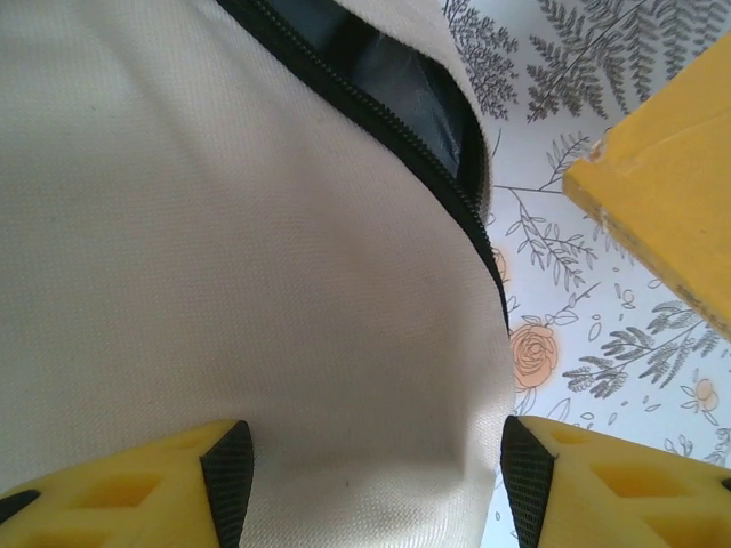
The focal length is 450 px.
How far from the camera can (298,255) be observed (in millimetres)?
97

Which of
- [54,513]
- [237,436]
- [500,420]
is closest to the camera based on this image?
[54,513]

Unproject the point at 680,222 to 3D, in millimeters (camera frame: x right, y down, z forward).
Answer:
(71, -12, 101)

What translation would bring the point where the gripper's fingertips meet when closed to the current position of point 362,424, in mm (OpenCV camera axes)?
(-3, -1, 6)

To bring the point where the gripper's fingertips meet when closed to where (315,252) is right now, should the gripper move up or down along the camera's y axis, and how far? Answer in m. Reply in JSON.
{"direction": "up", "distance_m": 0.039}

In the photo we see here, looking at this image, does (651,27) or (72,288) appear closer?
(72,288)

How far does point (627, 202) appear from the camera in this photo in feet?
0.35

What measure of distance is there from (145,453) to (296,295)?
4.1cm

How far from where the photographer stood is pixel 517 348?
176 millimetres

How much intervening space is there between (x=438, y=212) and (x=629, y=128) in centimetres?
5.5

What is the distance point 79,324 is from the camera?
8.7 centimetres

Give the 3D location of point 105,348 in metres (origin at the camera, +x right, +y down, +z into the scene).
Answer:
(-0.053, 0.015, 0.088)

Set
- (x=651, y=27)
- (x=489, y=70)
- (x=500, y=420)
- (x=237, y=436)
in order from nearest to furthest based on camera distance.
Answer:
(x=237, y=436), (x=500, y=420), (x=489, y=70), (x=651, y=27)

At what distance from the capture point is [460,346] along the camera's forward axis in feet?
0.35

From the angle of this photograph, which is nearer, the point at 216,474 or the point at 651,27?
the point at 216,474

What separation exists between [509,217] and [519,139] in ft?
0.10

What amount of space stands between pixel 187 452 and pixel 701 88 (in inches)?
5.31

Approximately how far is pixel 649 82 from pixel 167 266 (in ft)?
0.69

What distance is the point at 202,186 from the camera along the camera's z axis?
3.67 inches

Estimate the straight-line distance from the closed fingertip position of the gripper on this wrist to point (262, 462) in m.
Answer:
0.03

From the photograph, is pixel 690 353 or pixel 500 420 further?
pixel 690 353

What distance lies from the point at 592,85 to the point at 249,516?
19.8 centimetres

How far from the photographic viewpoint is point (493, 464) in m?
0.11

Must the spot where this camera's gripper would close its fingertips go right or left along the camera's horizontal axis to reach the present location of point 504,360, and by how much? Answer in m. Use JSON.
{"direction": "right", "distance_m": 0.033}

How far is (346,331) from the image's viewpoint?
9.9 cm

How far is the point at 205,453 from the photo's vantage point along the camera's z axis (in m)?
0.07

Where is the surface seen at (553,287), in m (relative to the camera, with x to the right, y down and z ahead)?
(0.075, 0.005, 0.181)
